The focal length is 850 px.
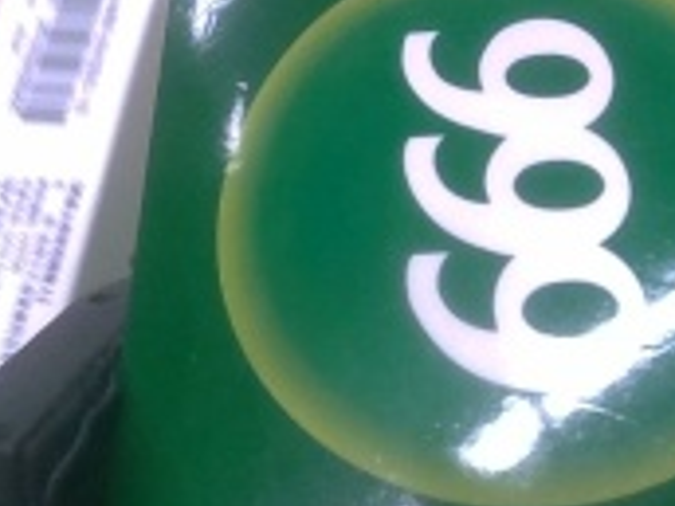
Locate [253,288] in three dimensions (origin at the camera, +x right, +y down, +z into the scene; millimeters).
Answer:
(-6, 3, 68)

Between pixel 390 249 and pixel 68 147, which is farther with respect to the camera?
pixel 68 147

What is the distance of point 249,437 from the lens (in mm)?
64

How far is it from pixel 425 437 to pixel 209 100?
1.38 inches

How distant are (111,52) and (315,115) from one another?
92 millimetres

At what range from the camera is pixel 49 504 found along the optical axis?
0.065 m

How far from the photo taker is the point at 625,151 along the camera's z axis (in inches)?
2.66

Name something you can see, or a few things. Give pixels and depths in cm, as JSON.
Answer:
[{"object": "green box", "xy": [543, 307], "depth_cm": 6.4}]

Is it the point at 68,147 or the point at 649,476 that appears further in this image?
the point at 68,147

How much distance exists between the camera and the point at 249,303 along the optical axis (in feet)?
0.224

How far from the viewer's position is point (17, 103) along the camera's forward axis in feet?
0.489

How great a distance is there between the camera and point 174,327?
0.228 ft

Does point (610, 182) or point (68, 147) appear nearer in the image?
point (610, 182)

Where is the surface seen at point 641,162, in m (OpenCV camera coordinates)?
(0.025, -0.007, 0.067)

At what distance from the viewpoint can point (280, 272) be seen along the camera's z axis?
0.224ft

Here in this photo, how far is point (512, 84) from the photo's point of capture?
0.234ft

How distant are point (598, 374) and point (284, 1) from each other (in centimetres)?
4.3
